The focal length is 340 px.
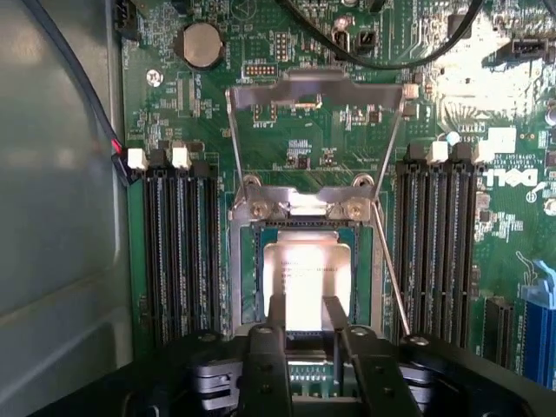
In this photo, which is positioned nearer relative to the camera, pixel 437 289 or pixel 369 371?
pixel 369 371

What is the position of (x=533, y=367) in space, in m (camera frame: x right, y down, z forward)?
(0.130, 0.079, 0.172)

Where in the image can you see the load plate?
[317,91]

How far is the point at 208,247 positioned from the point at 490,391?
0.130 m

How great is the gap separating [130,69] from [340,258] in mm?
139

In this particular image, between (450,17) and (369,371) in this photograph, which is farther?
(450,17)

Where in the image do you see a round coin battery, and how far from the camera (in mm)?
[201, 43], 162 mm

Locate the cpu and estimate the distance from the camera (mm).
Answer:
(307, 269), 167 mm

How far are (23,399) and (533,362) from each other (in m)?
0.222

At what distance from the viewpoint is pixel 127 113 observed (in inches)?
6.74

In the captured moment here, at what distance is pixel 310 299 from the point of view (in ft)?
0.553

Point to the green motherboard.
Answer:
(295, 147)

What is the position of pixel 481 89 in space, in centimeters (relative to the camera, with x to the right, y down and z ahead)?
(9.9, -6.0, 16.4)

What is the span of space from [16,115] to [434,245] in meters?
0.178

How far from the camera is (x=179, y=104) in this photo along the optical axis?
0.170 metres

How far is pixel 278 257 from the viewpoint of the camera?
16.7 centimetres

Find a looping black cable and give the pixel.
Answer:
[392, 66]

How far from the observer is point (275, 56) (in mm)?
166

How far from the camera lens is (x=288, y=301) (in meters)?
0.169

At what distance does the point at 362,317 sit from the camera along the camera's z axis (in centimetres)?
17.3

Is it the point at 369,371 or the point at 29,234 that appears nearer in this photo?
the point at 369,371

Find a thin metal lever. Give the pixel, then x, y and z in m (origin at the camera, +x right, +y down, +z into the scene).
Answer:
(397, 288), at (0.060, 0.038, 0.172)

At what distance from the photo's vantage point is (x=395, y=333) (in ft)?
0.572
